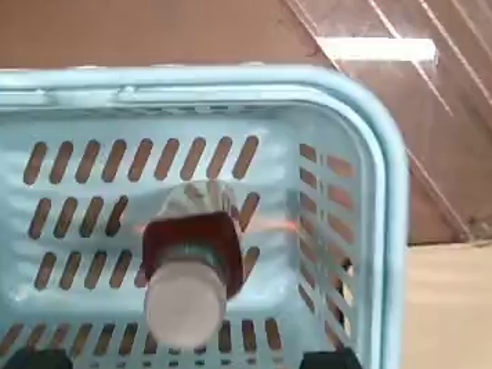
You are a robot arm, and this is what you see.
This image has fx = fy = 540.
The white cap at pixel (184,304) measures 4 cm across.
